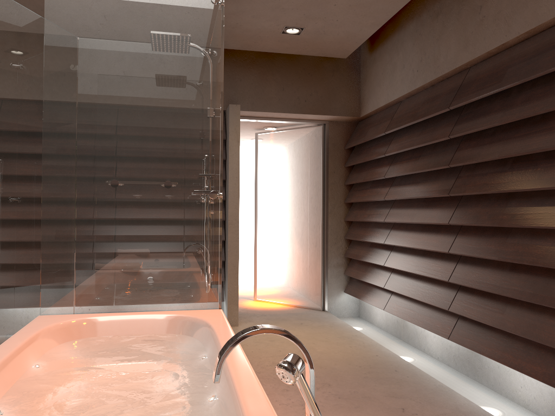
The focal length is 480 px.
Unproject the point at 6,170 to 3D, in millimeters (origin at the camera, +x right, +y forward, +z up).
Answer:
(-1497, 2658, 205)

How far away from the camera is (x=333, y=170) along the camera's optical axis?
5056 mm

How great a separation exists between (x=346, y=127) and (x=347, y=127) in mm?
20

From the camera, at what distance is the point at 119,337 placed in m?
2.28

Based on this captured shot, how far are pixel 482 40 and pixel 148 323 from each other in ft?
8.35

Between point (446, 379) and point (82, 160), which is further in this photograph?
point (446, 379)

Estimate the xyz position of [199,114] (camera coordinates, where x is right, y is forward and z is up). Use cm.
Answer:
(-41, 256, 50)

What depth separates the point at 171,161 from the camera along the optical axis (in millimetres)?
2530

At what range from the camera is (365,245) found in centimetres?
470

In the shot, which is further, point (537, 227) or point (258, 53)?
point (258, 53)

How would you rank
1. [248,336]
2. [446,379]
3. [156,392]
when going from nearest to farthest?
[248,336] < [156,392] < [446,379]

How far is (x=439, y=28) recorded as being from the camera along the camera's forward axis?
3.43m

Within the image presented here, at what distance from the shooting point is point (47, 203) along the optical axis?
2397mm

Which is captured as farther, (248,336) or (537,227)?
(537,227)

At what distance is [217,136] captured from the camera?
8.47 ft

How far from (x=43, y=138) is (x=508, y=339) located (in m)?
2.69

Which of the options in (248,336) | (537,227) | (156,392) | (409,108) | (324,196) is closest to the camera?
(248,336)

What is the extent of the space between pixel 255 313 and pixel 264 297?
63cm

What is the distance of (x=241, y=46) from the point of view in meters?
4.28

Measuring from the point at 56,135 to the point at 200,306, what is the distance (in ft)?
3.73

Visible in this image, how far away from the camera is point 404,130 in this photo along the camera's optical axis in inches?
158

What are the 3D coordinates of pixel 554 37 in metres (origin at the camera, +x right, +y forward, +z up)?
(1.40, 2.43, 0.86)

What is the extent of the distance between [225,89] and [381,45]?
150cm
